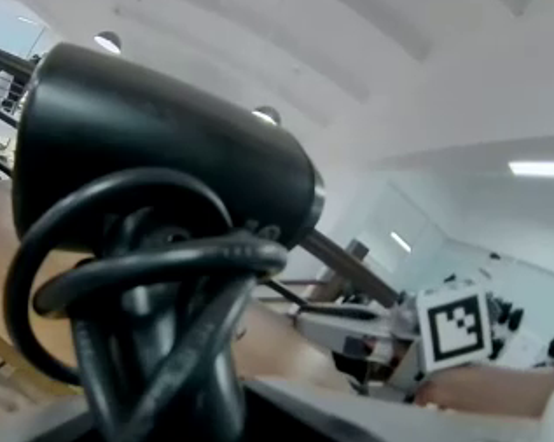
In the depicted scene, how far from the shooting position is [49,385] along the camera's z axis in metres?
0.167

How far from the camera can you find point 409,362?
233 mm

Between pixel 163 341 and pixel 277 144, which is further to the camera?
pixel 277 144

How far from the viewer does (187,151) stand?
9.1cm

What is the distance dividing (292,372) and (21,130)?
66.2 cm

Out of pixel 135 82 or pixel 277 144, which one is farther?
pixel 277 144

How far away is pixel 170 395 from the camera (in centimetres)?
5.5

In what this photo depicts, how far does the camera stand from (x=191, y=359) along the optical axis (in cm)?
6.1

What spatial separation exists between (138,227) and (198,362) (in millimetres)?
46

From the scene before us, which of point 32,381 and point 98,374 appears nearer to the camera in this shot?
point 98,374

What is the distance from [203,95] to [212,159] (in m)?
0.030

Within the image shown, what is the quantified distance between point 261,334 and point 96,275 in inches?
26.25

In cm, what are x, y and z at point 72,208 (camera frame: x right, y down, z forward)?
(-5.6, -0.5, 5.9)

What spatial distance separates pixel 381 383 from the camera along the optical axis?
25.4cm

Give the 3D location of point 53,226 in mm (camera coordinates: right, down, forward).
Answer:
(-61, 0, 56)

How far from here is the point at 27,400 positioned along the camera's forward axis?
577 millimetres

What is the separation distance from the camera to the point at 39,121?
6.0 cm
